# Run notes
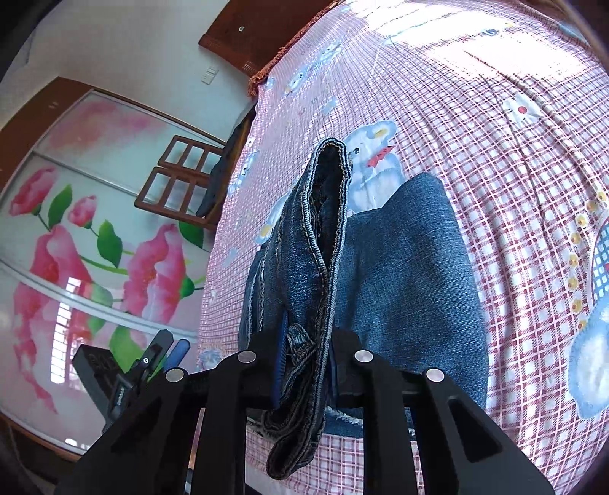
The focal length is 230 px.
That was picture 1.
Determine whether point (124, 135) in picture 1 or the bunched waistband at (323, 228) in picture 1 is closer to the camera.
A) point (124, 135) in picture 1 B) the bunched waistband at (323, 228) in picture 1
B
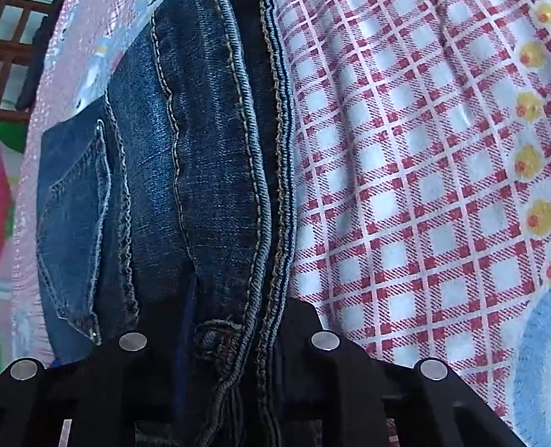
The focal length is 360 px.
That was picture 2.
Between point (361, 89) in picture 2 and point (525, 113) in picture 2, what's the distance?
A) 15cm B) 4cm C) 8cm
C
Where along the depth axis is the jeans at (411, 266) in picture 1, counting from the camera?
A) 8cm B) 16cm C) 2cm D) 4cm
B
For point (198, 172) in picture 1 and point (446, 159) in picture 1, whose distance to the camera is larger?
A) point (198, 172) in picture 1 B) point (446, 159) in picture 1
A
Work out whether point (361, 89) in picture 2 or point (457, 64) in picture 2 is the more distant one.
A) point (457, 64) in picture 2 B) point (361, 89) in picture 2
B
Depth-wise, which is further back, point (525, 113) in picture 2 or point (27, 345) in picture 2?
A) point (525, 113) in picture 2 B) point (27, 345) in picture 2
B
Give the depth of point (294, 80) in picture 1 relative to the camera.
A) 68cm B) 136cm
A
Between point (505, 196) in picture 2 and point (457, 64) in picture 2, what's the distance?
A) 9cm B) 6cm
B
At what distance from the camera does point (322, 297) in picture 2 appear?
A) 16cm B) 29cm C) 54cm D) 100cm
A
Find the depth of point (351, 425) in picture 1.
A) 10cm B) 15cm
B
